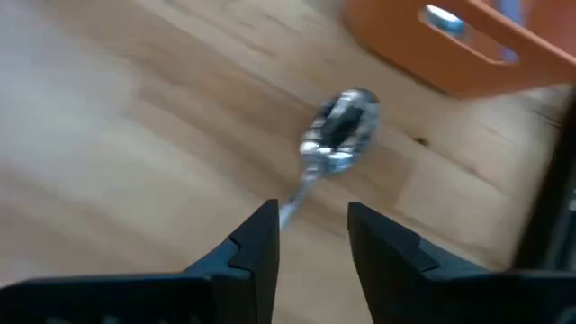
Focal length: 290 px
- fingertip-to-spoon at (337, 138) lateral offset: Right by 1.5 cm
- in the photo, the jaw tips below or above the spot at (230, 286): Above
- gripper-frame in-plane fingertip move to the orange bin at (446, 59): Right by 7.3 cm, up by 5.2 cm
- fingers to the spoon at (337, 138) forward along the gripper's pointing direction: 7.1 cm
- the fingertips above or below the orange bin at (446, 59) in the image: Below
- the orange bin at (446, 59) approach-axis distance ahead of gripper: 7.4 cm
